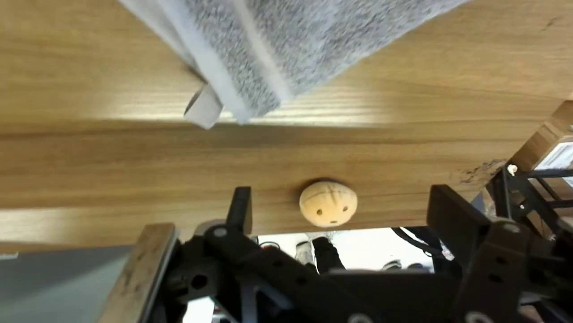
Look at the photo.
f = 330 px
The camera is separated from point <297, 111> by 23.4 centimeters.
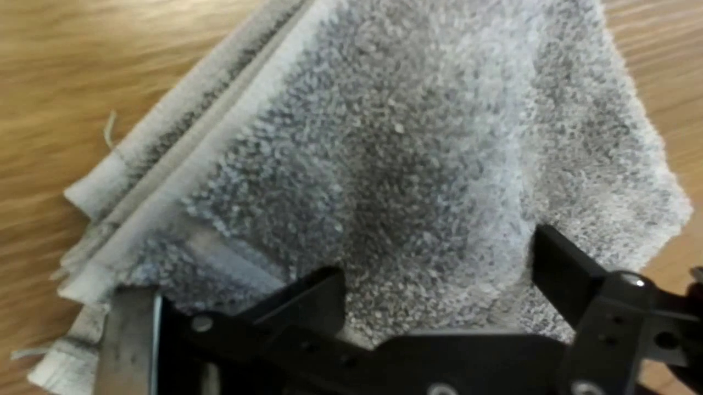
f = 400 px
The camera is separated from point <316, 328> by 8.8 centimeters.
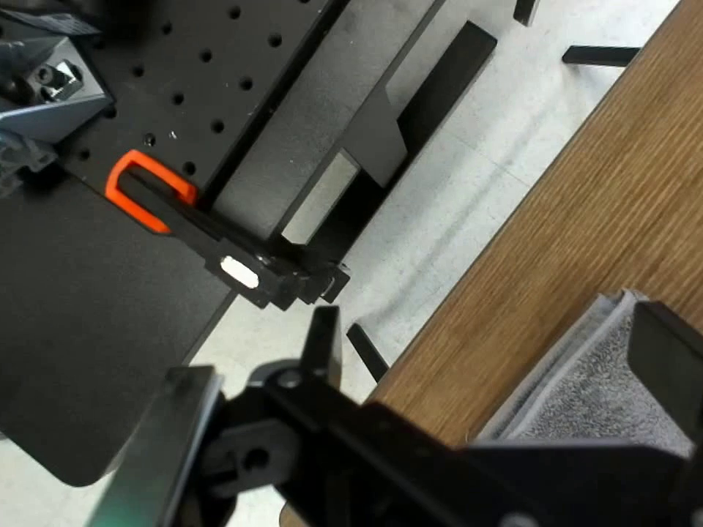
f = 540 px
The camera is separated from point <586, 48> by 101.1 centimeters.
